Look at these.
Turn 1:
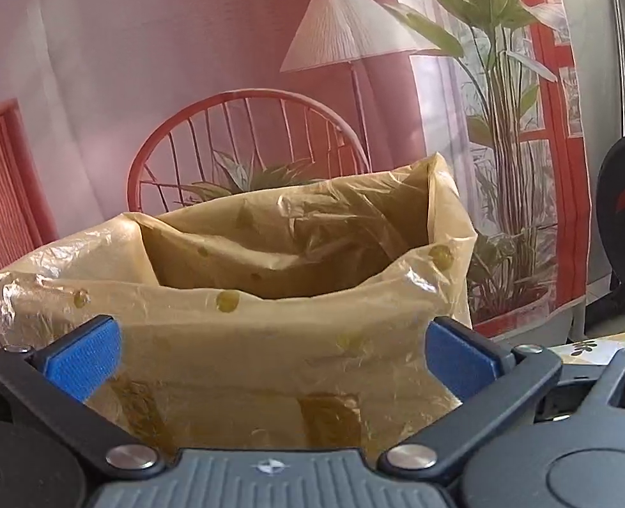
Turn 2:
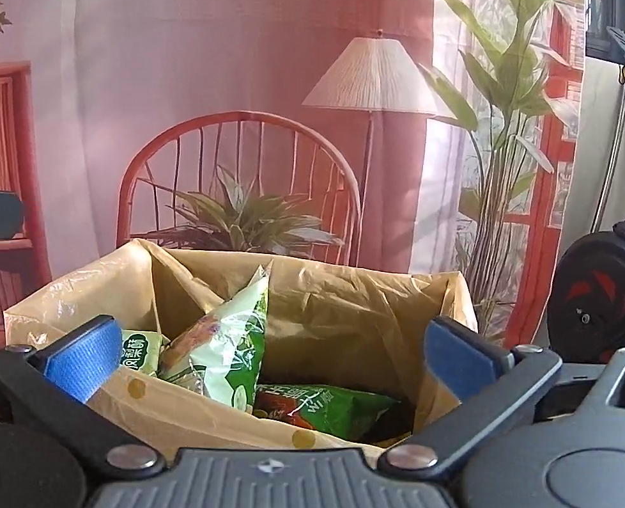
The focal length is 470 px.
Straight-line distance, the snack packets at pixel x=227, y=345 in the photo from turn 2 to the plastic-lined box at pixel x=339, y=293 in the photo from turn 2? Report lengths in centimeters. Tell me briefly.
It's about 11.6 cm.
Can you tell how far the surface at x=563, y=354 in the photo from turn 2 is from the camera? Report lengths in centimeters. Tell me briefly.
Depth: 122.1 cm.
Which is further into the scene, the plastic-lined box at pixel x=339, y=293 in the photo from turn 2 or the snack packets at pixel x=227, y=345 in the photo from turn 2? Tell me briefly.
It would be the plastic-lined box.
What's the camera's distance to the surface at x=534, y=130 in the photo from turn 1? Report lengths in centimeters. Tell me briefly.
83.5 cm, roughly.
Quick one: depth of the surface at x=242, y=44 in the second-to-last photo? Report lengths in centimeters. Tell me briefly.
I'd estimate 67.6 cm.
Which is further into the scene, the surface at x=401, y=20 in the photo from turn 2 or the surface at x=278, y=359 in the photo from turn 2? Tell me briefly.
The farther one is the surface at x=401, y=20 in the photo from turn 2.
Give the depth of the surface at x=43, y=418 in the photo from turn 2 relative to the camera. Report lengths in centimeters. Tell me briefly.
It's roughly 6.3 cm from the lens.
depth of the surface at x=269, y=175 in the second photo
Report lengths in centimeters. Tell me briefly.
Estimated at 74.3 cm.
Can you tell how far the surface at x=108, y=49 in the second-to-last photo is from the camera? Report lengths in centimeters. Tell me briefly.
Roughly 63.2 cm.
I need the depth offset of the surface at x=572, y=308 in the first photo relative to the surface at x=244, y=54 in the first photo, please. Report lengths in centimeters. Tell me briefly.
The gap is 33.7 cm.
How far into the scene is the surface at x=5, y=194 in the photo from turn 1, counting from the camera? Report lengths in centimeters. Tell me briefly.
Estimated at 65.3 cm.
